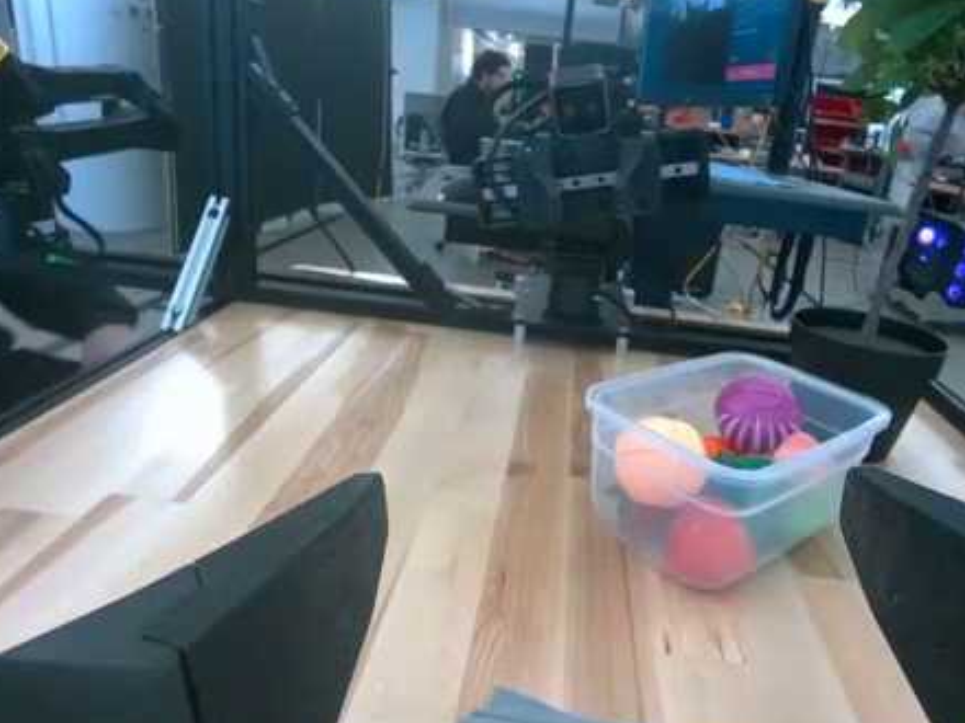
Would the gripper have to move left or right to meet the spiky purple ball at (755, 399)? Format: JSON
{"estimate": "right"}

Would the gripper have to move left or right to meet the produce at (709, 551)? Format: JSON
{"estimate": "right"}

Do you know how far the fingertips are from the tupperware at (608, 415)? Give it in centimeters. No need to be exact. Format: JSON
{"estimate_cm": 28}

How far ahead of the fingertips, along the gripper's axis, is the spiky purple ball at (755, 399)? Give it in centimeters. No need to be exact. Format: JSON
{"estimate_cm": 33}

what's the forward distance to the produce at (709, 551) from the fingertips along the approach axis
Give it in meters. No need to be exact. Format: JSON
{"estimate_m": 0.22}

